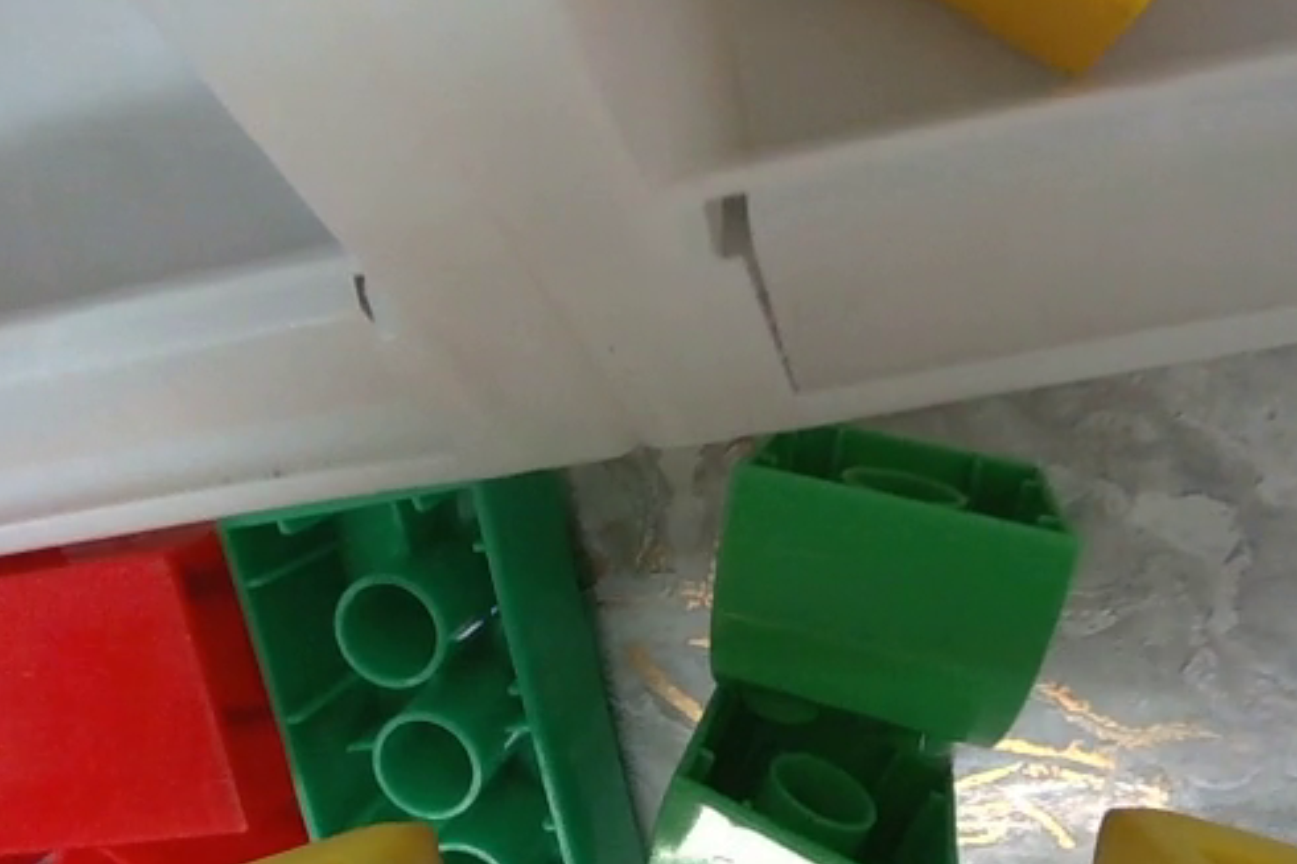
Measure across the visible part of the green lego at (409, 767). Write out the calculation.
Actual span ≈ 3.6 cm
Endpoints: (299, 792), (612, 724)
Apparent span = √((612 − 299)² + (792 − 724)²) = 320 px
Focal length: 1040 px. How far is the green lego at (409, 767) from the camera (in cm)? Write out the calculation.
Depth = focal length × actual span / apparent span = 1040 × 3.6 / 320 = 11.7 cm
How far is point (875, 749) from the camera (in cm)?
11.0
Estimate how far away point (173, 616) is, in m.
0.105
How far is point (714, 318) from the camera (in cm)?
7.6
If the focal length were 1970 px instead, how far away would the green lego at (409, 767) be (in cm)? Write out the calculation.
Depth = focal length × actual span / apparent span = 1970 × 3.6 / 320 = 22.2 cm
